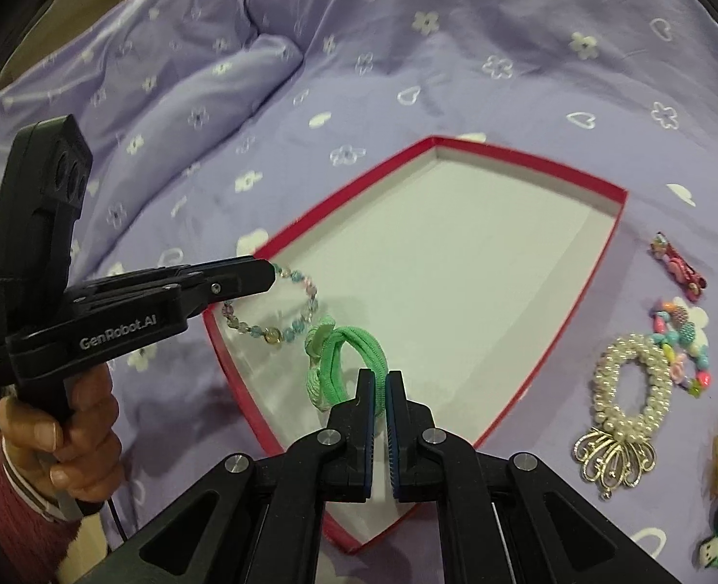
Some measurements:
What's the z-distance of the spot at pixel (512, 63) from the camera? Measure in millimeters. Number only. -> 279
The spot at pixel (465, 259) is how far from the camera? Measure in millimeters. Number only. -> 195
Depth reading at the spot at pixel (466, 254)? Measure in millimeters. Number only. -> 198
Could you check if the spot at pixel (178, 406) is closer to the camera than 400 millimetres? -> Yep.
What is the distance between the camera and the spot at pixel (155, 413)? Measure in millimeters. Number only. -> 176
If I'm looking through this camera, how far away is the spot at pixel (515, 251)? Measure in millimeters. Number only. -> 185
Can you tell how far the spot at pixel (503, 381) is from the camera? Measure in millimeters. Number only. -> 134
